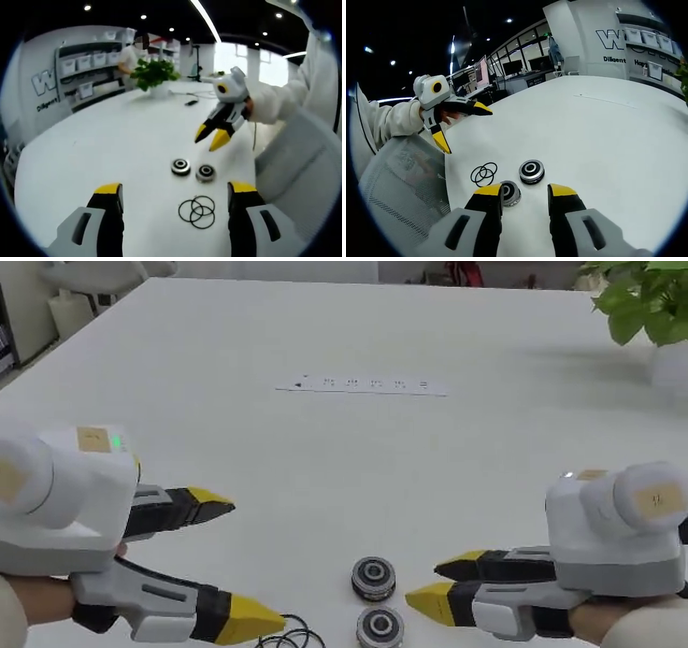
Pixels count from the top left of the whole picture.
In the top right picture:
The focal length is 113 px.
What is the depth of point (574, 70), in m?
1.92
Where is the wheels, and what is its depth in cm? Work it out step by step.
Pixel: (532, 172)
Endpoints: (518, 172), (544, 172)
Size in the image = 544 − 518 = 26 px
Actual size ≈ 4.2 cm
Depth = focal length × actual size ÷ size in the image = 113 × 4.2 ÷ 26 = 18.3 cm
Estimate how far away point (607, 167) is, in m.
0.14
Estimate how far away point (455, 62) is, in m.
3.58
